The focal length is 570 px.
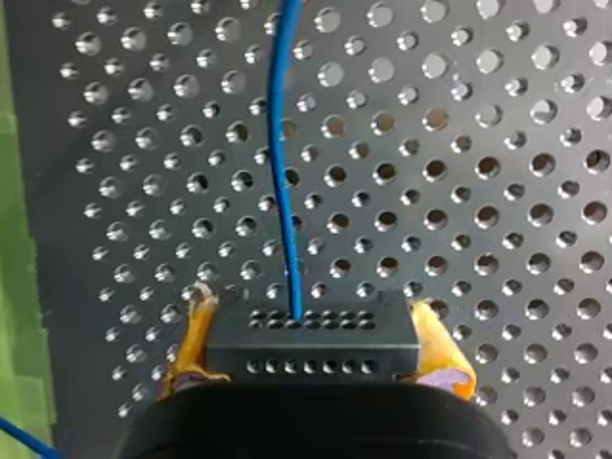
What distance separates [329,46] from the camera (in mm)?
228

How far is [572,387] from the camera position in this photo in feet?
0.809

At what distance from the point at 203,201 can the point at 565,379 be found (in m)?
0.173

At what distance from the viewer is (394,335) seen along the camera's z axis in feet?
0.394

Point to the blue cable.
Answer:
[278,152]

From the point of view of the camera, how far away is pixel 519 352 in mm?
246

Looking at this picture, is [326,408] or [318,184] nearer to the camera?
[326,408]

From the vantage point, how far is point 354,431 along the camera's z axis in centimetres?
8.2

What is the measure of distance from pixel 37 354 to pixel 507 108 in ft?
0.798

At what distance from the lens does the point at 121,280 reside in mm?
267

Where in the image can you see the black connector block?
(310,337)

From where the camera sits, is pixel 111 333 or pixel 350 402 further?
pixel 111 333

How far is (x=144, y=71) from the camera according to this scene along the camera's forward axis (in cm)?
24.1

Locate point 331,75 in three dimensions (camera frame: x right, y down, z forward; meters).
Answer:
(0.010, -0.062, 0.233)

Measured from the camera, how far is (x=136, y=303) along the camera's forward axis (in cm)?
26.7

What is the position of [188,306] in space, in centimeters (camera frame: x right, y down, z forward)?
(-5.4, 3.6, 26.4)

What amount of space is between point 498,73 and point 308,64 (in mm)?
73

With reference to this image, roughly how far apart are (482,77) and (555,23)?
31mm

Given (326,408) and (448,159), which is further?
(448,159)
